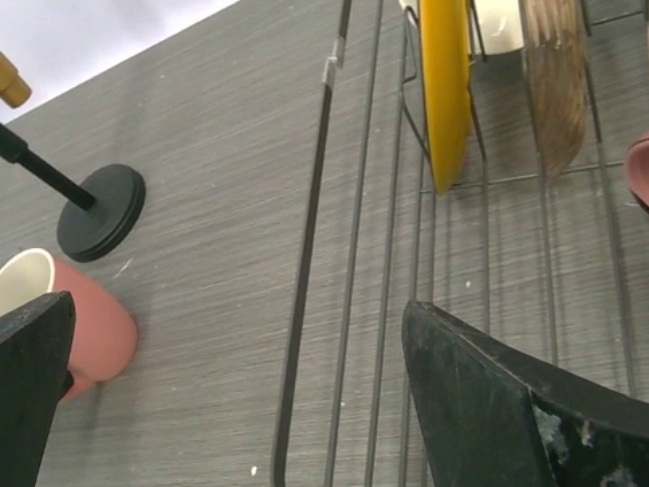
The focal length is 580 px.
- depth offset the spot at pixel (x=120, y=319) relative to the spot at pixel (x=472, y=266) (cm): 7.6
- farther from viewpoint the spot at pixel (x=260, y=389) vs the spot at pixel (x=642, y=319): spot at pixel (x=260, y=389)
- camera depth of the spot at pixel (x=276, y=472) (cm): 34.7
- the spot at pixel (x=472, y=266) → the spot at pixel (x=50, y=290) length (cm): 27.5
- depth of the spot at pixel (x=645, y=124) (cm): 36.1
- the spot at pixel (x=50, y=290) observed depth (cm): 37.4
- estimated 3D distance, the spot at pixel (x=642, y=319) to the spot at pixel (x=645, y=124) (cm): 12.2
- the spot at pixel (x=260, y=389)–the spot at pixel (x=120, y=319) distance (cm): 13.5
